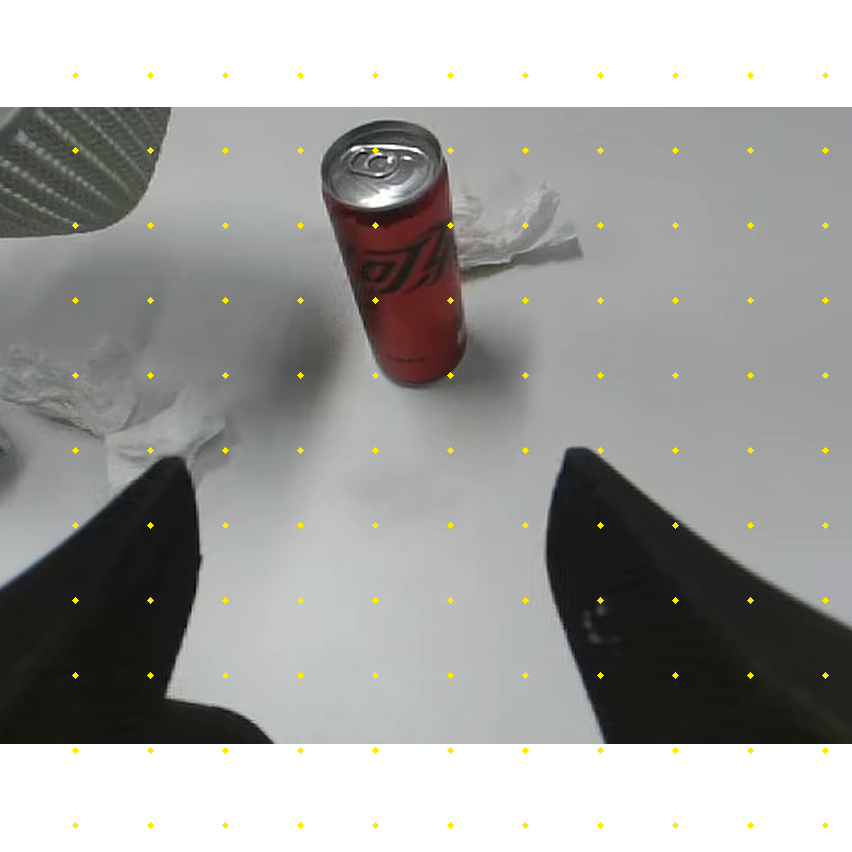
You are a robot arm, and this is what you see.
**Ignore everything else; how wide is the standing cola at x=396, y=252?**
About 5.3 cm

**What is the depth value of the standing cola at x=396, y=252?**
About 32.0 cm

